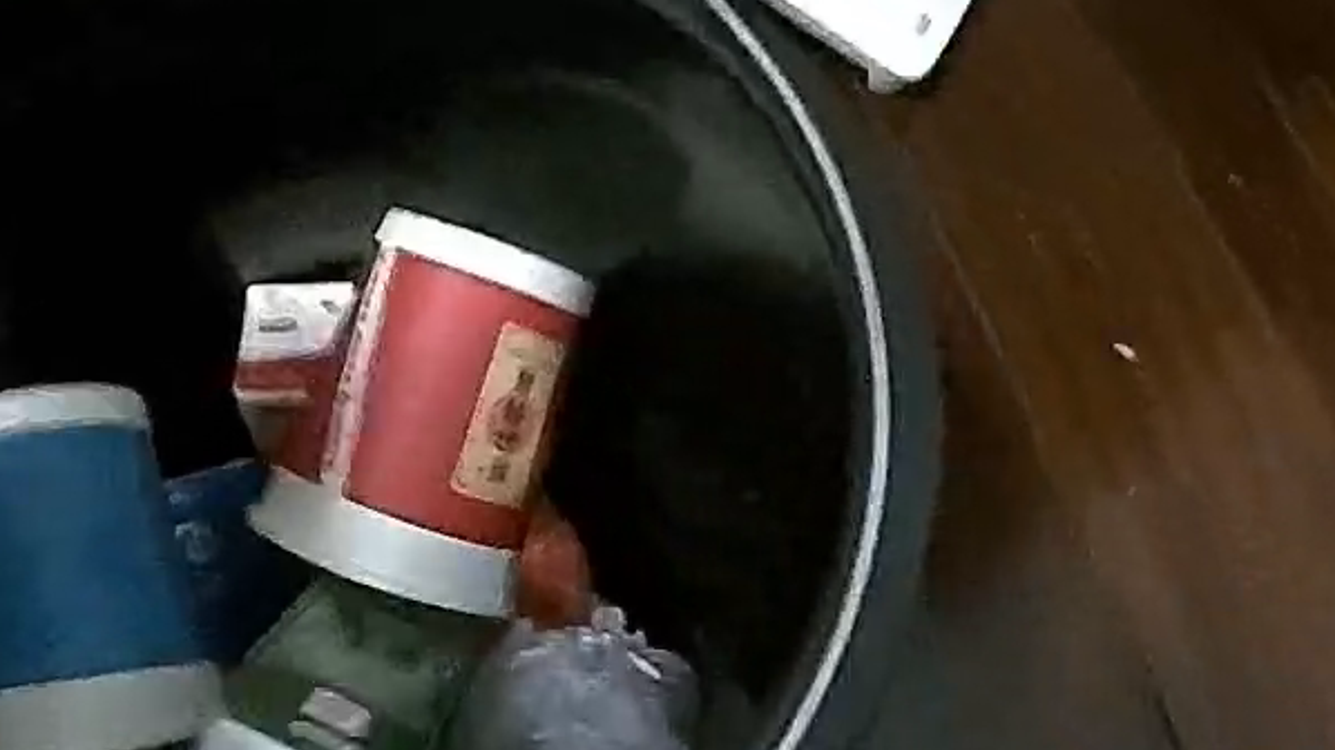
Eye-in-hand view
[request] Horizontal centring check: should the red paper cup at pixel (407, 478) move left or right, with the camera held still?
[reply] right
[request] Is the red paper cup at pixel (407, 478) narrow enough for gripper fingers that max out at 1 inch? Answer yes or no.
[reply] no
